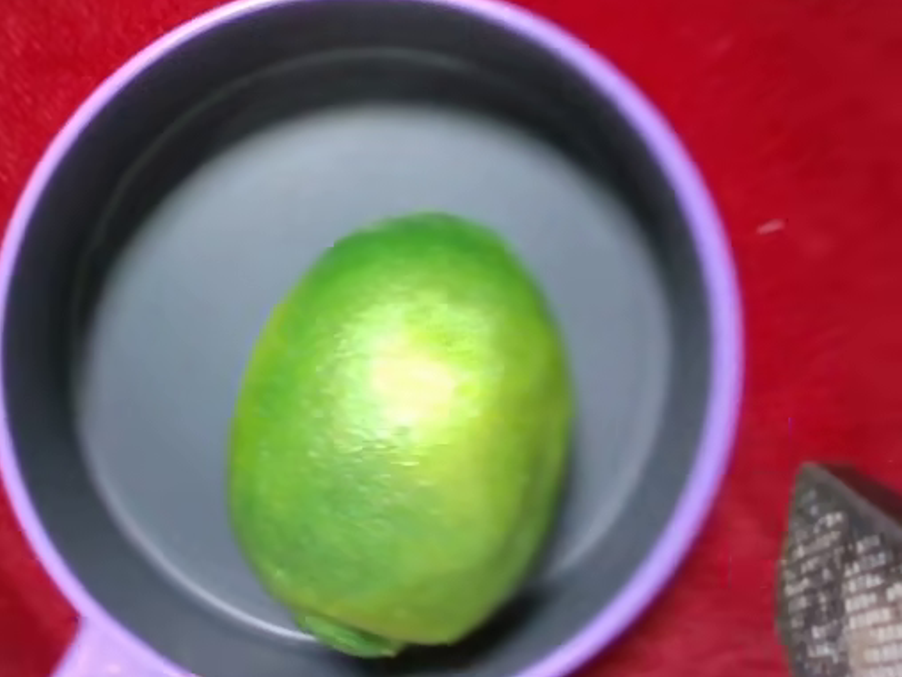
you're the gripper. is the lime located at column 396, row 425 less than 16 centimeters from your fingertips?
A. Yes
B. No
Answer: A
